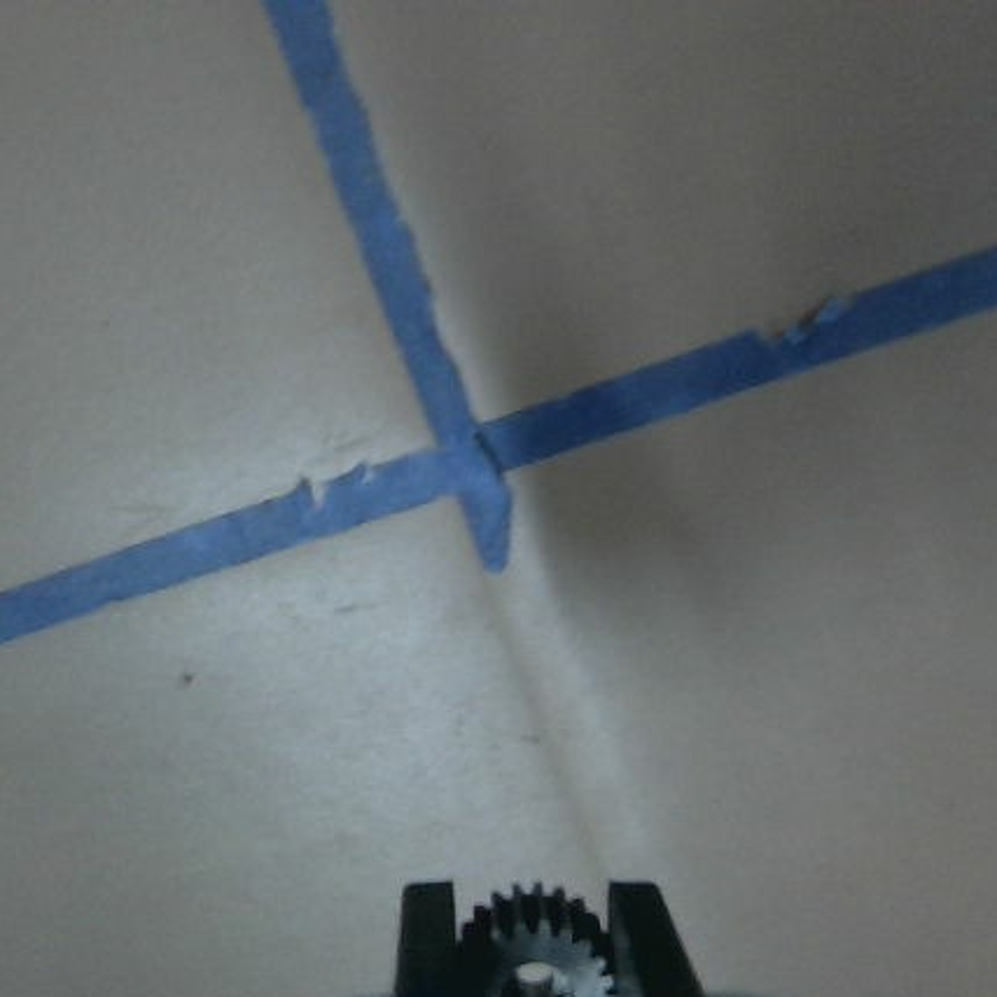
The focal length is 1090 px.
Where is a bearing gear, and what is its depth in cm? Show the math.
Position in the image: (531, 946)
Endpoints: (471, 980), (606, 966)
Span in pixels = √((606 − 471)² + (980 − 966)²) = 136 px
Real span ≈ 1.6 cm
Distance = focal length × real span ÷ span in pixels = 1090 × 1.6 ÷ 136 = 12.8 cm
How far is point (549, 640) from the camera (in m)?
0.210
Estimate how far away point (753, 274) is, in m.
0.184
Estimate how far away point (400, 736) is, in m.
0.220
